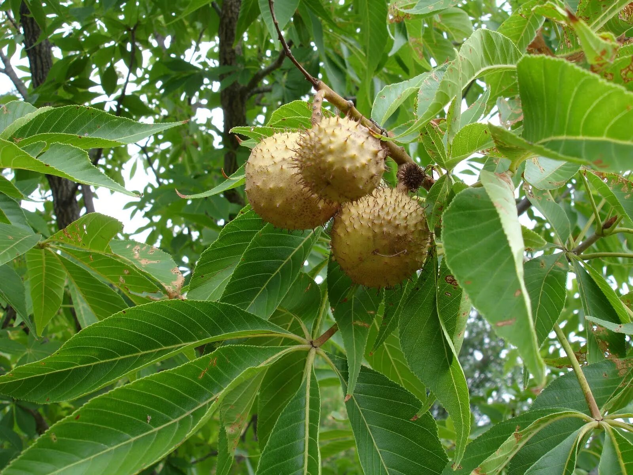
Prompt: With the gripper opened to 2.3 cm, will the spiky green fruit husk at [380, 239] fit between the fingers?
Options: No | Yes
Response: No

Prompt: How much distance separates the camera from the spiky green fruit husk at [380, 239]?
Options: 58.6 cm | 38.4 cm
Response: 38.4 cm

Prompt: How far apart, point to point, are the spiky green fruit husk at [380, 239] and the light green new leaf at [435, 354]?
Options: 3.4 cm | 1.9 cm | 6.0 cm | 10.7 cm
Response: 6.0 cm

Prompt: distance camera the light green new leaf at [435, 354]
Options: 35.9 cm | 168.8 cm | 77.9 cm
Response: 35.9 cm

